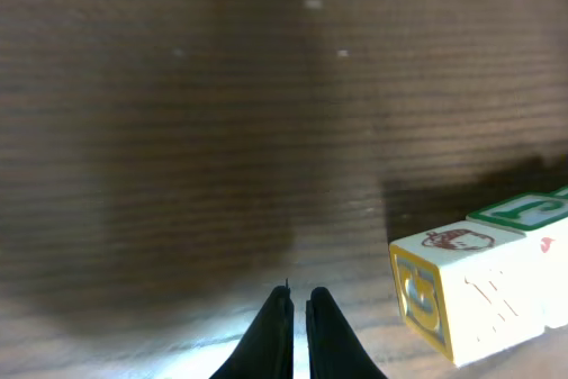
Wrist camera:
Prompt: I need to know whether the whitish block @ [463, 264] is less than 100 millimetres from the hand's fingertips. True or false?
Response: True

